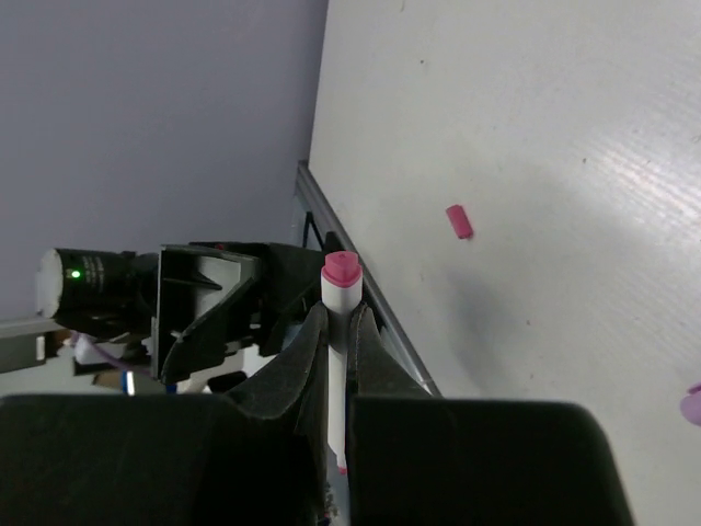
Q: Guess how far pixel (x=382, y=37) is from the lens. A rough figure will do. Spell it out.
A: Forty-eight centimetres
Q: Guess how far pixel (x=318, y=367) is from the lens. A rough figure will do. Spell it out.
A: Nine centimetres
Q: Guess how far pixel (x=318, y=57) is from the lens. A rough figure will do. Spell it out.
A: Seventy centimetres
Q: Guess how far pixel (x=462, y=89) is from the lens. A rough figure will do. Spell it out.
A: Thirty-seven centimetres
